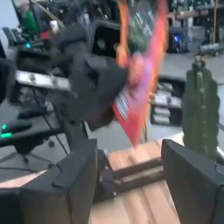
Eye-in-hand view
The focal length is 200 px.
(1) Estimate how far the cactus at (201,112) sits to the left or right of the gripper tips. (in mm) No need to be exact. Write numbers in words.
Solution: Right one hundred fifty millimetres
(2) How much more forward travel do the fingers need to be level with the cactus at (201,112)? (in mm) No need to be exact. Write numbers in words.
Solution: Two hundred forty-eight millimetres
